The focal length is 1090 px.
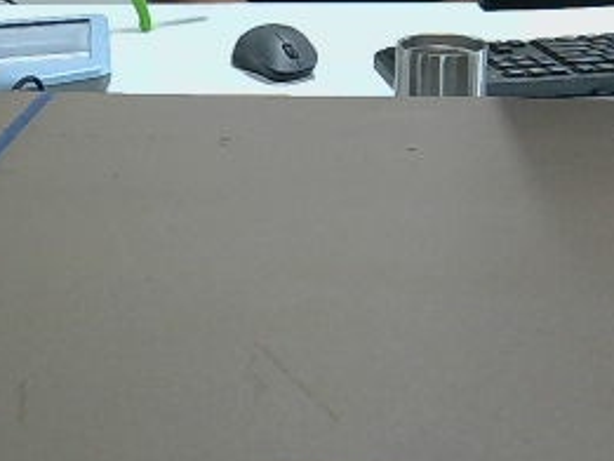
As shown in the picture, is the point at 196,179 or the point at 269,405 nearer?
the point at 269,405

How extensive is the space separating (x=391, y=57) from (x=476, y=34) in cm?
17.6

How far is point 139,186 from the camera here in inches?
20.97

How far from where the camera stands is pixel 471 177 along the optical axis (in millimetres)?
546

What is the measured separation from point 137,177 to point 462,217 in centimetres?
16.2

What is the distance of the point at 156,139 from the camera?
593 millimetres

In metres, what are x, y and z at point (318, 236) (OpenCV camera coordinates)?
(0.005, 0.002, 0.483)

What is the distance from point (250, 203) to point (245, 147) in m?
0.077

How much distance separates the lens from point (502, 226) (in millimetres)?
492

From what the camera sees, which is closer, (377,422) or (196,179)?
(377,422)

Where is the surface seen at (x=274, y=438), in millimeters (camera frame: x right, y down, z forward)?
(-11, 65, 347)

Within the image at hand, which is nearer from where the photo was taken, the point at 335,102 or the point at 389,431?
the point at 389,431

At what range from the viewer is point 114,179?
542 mm

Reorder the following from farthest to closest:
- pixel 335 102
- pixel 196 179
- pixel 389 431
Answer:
pixel 335 102 > pixel 196 179 > pixel 389 431

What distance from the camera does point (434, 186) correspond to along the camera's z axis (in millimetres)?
534

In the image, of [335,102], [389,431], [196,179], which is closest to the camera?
[389,431]

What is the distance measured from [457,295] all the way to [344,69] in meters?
0.665

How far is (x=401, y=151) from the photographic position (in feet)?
1.892

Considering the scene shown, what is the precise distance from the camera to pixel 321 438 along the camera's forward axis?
0.348 m

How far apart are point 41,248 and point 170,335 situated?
0.319ft

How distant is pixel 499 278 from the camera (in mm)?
448

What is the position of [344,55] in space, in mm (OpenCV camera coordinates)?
(39, -180, 1119)

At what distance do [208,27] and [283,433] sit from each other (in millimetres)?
931
